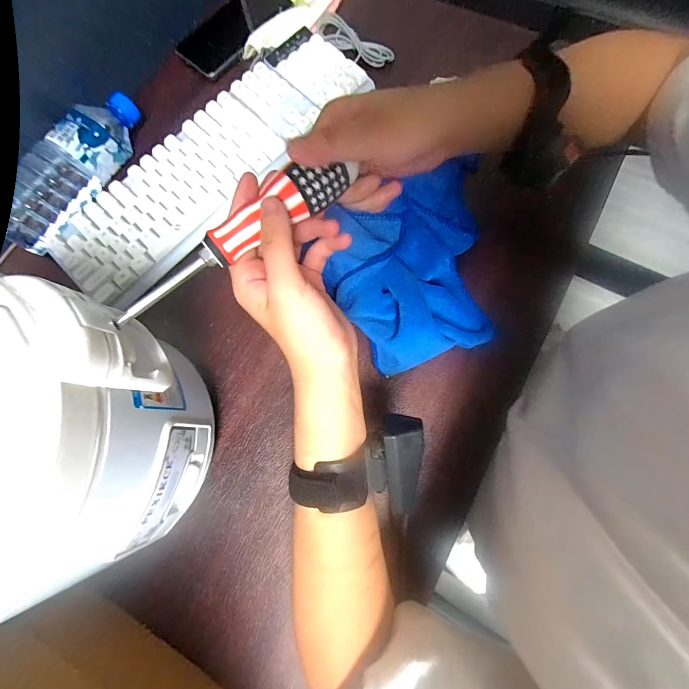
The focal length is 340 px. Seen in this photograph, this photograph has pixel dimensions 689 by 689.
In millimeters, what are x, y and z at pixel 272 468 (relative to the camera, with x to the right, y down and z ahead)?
(-71, 123, 340)

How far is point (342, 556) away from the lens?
23.1cm

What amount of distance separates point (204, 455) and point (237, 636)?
164 millimetres

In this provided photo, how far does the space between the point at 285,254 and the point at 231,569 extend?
0.296 metres

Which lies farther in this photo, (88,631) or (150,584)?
(150,584)

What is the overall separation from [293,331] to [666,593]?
20.4 centimetres

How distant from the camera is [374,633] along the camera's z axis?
8.80 inches

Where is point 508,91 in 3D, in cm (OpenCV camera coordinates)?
(11.0, -17.0, 23.2)

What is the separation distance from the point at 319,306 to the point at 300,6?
49.8cm

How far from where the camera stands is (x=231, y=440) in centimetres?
34.8

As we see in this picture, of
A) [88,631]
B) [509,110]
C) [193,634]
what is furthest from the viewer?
[193,634]

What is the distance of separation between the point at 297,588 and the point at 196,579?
0.147 m

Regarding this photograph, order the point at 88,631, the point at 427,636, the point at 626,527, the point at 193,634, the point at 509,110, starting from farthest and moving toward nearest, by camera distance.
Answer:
the point at 193,634, the point at 88,631, the point at 509,110, the point at 427,636, the point at 626,527

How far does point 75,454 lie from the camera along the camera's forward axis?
0.168 m

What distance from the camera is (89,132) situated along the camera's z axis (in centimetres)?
38.9

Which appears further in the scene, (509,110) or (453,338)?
(453,338)

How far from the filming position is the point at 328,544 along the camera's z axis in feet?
0.763

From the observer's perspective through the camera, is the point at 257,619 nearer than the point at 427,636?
No

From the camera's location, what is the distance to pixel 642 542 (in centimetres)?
15.2

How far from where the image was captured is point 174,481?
254 millimetres

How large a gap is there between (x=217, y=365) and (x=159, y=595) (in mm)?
218

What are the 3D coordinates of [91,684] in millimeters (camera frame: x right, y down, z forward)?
(-178, 239, 242)

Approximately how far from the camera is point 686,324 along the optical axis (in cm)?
19.1
